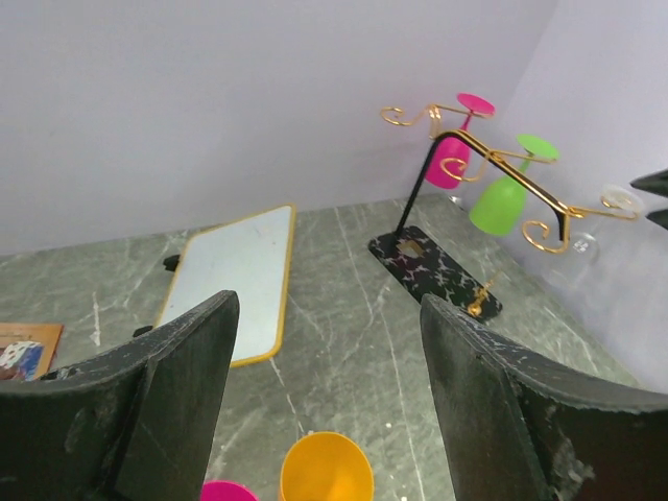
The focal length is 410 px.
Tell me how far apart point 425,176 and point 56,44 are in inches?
24.62

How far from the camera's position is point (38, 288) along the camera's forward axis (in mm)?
624

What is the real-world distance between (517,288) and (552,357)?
0.17 meters

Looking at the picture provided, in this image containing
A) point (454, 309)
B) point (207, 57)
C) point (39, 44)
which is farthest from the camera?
point (207, 57)

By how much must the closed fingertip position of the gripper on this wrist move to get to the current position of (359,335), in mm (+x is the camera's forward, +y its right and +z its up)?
(530, 43, -118)

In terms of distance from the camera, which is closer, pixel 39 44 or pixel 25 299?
pixel 39 44

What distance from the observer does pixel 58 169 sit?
60.8cm

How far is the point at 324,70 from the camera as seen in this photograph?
687 mm

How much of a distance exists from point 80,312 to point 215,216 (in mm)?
290

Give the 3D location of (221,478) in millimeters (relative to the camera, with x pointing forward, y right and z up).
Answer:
(484, -133, -269)

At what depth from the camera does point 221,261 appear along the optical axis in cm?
63.9

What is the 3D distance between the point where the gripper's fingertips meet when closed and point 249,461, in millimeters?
440

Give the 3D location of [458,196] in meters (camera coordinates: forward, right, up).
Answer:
(1.085, 0.334, 0.150)

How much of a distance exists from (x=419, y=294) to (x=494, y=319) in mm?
153

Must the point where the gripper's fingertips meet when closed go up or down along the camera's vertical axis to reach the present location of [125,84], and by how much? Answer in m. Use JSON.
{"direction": "up", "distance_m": 0.256}

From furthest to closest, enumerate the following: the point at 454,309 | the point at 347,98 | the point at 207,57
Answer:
the point at 347,98 > the point at 207,57 > the point at 454,309

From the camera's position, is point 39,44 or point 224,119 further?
point 224,119

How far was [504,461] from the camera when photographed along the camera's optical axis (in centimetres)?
8.0

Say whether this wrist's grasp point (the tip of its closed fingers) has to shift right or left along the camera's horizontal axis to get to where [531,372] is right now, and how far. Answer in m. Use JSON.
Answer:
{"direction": "right", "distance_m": 0.039}

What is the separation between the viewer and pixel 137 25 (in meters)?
0.53

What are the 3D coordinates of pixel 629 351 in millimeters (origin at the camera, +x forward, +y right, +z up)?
(772, 568, -187)

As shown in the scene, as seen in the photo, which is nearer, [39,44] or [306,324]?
[39,44]

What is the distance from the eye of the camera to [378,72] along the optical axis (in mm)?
734

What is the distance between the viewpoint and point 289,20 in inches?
23.79

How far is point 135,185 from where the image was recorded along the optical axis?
2.228 ft

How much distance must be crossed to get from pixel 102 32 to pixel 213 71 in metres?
0.15

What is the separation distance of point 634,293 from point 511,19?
56.4 cm
